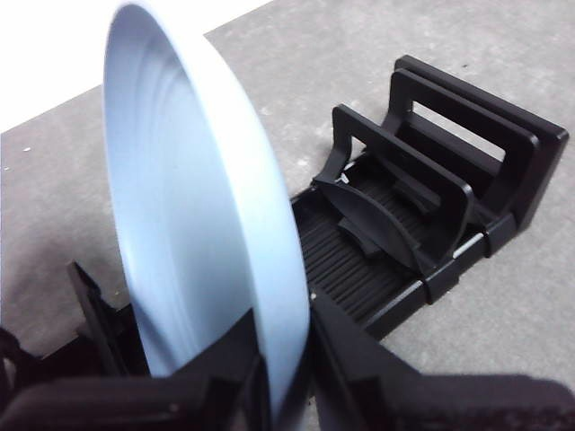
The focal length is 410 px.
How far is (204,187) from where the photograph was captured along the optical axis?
0.17m

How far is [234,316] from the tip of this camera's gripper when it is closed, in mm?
41

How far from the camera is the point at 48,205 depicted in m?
0.37

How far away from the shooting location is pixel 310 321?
0.352ft

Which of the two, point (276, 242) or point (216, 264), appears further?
point (216, 264)

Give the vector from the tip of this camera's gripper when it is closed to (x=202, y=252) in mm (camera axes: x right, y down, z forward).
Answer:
(-41, -11, 48)

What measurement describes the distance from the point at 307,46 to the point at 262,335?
0.44m

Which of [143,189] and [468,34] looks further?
[468,34]

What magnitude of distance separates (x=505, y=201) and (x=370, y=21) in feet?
1.06

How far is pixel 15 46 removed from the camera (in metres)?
0.42

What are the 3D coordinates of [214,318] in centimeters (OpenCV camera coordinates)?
(-3.5, 4.5, 18.1)

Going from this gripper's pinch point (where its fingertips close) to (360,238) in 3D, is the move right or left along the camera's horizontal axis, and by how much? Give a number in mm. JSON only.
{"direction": "right", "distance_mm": 44}

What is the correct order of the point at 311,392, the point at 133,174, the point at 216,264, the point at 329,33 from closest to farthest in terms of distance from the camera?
1. the point at 311,392
2. the point at 216,264
3. the point at 133,174
4. the point at 329,33

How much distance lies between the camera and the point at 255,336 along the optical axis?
0.310 feet

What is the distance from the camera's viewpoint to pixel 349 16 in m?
0.50

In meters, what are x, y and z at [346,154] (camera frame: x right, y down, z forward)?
(0.036, -0.043, 0.285)

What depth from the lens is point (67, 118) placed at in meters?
0.46

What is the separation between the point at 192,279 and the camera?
19.4 centimetres

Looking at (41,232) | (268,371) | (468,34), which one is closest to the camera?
(268,371)

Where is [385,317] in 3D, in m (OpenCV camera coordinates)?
(0.052, 0.057, 0.231)

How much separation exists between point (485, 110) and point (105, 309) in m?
0.24

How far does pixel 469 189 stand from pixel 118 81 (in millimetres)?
176

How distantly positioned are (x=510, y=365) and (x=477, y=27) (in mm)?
364

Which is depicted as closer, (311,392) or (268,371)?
(268,371)

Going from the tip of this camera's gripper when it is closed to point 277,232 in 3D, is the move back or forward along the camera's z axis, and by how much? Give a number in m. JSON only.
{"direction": "back", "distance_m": 0.042}

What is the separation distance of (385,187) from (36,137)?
380 mm

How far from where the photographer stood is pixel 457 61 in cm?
40.4
